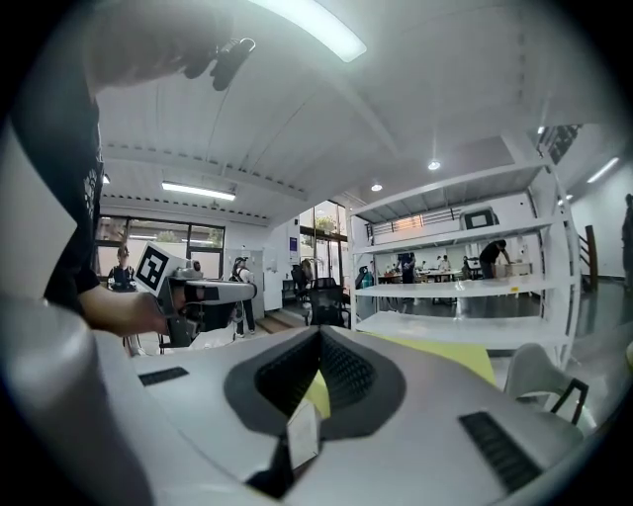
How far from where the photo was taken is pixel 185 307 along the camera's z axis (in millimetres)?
167

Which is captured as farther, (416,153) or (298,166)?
(298,166)

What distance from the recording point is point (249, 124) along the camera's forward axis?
1.285 meters

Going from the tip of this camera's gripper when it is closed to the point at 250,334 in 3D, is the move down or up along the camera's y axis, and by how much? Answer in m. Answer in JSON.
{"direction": "down", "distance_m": 1.545}

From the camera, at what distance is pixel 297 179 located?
250.4cm

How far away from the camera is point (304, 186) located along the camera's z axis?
2736 millimetres

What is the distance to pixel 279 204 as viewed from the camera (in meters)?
3.411

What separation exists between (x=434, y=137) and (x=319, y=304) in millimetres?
2690

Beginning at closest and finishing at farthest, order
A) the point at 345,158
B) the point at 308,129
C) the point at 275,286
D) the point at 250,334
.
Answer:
1. the point at 308,129
2. the point at 345,158
3. the point at 250,334
4. the point at 275,286

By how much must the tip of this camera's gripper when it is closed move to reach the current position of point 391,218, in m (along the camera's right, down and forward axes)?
(0.923, -0.499, 1.669)

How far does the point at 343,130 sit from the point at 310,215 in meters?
4.361

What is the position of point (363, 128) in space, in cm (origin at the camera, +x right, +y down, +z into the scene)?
(53.3, -151.0, 145.9)

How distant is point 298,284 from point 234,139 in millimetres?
3388

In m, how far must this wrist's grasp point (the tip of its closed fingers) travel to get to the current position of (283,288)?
4.227

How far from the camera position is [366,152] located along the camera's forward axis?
187.1cm

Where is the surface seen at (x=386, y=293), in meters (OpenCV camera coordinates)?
(0.594, 0.349, 1.242)

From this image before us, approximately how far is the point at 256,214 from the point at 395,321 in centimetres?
402.6

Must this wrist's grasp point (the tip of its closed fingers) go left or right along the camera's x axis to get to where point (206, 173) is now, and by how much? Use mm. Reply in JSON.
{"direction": "left", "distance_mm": 1632}

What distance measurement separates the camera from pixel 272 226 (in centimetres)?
431.6

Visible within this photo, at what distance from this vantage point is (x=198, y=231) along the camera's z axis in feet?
10.522

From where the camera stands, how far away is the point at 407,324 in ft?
4.239

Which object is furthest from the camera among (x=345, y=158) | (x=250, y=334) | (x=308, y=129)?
(x=250, y=334)

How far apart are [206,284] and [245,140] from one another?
6.997 ft

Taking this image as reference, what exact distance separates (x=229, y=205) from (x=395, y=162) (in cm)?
350.3

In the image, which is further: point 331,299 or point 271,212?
point 271,212

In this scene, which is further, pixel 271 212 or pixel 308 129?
pixel 271 212

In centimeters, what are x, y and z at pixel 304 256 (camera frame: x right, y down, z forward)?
(-54.2, 9.6, 531.5)
